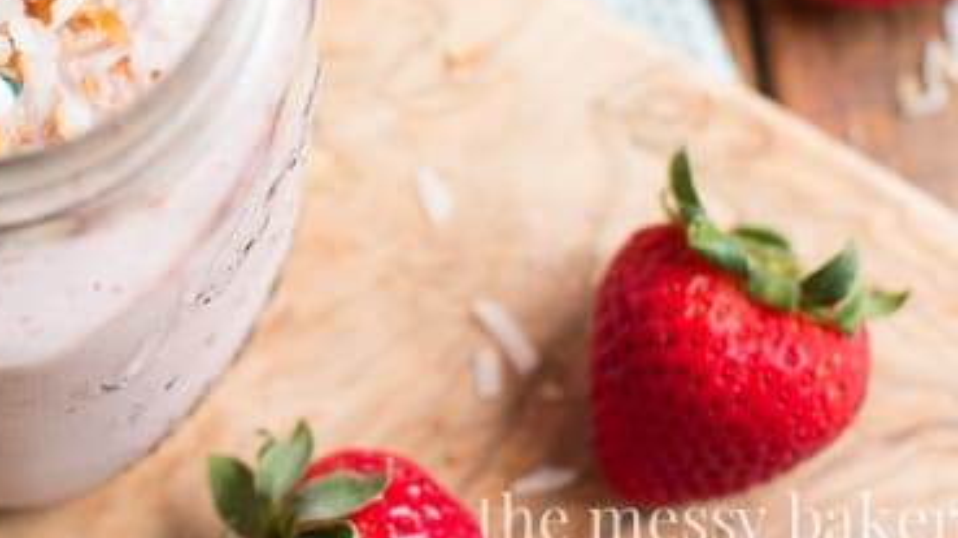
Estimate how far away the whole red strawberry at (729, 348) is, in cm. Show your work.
Edge pixels: (784, 236), (629, 503)
Physical size ≈ 3.9 cm
Size in pixels = sqrt((784 - 629)^2 + (503 - 236)^2) = 309 px
Focal length ≈ 3160 px
Distance = focal length * physical size / size in pixels = 3160 * 3.9 / 309 = 39.9 cm
